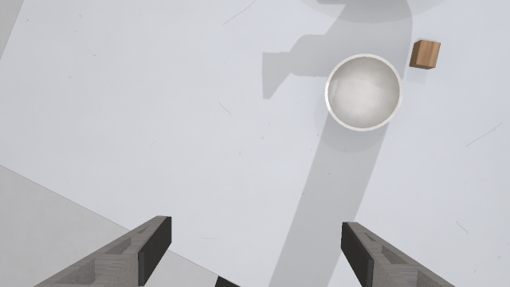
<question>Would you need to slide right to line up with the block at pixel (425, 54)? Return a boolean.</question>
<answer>True</answer>
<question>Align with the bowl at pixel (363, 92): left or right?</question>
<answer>Right.</answer>
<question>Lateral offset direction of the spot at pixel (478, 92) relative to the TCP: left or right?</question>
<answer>Right.</answer>
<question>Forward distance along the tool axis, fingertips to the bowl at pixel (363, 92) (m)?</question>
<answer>0.23 metres.</answer>
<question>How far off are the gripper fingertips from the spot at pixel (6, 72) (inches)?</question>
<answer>16 inches.</answer>
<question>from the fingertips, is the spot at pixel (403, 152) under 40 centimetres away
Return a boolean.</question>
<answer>True</answer>
